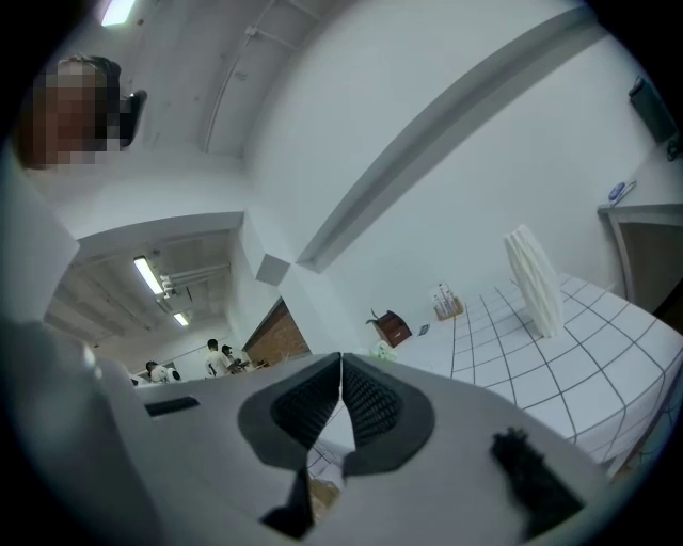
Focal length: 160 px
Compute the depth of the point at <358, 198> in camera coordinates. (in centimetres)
approx. 85.1 centimetres
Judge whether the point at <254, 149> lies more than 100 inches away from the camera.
nope
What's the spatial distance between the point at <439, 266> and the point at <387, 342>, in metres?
approx. 0.433 metres
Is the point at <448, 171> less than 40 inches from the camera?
yep
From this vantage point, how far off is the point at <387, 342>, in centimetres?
approx. 64.5 centimetres
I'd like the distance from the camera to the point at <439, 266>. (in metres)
approx. 0.705 metres
